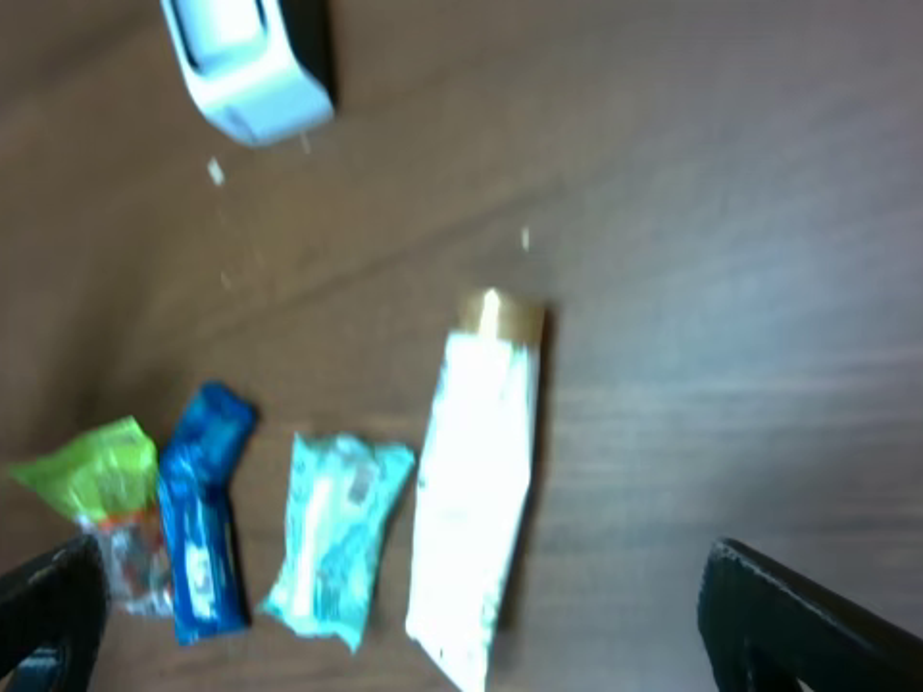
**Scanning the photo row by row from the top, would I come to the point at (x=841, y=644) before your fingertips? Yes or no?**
no

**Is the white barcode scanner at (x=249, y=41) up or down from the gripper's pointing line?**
up

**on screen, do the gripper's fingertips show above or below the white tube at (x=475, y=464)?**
below

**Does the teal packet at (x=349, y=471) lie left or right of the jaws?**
left

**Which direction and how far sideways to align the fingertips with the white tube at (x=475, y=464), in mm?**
38 mm to the right

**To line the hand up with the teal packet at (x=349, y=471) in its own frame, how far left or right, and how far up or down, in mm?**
32 mm to the left / 157 mm down

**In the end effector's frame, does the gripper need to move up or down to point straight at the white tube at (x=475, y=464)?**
down

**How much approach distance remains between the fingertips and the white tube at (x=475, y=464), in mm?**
~200 mm

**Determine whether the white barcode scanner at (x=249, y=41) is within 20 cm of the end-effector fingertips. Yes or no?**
no

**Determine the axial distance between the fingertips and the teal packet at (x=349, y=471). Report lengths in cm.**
~24.0 cm

